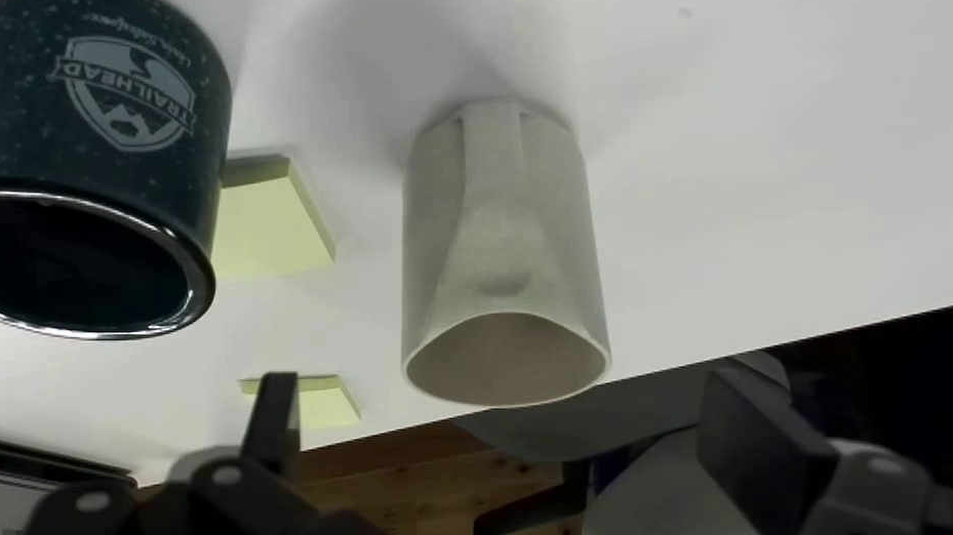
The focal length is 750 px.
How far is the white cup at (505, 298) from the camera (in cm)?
31.5
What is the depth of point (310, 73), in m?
0.291
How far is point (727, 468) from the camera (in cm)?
14.9
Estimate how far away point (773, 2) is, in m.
0.260
